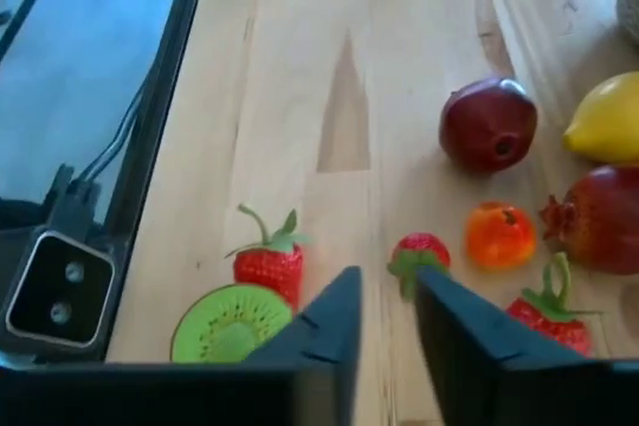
Query: How far from the tips of my gripper is the stemmed strawberry at pixel <268, 263>?
Options: 7.4 cm | 18.2 cm | 4.7 cm | 11.6 cm
Result: 7.4 cm
Query: Should you shift left or right to be lined up with the small strawberry at pixel <420, 256>?
Options: right | left
Result: right
Query: Report the lemon's offset above or below the gripper's aim line in the gripper's frame.
Options: 3.7 cm up | 3.7 cm down
Result: 3.7 cm up
Query: what's the side-to-side gap from the fingers to the lemon
Options: 11.1 cm right | 11.1 cm left
Result: 11.1 cm right
Query: gripper pushed 3 cm where it points... still short of the small strawberry at pixel <420, 256>?
Options: Yes | No
Result: Yes
Query: Tool tip moves 4 cm along its heading. Still short of the lemon afterwards?
Options: No | Yes
Result: Yes
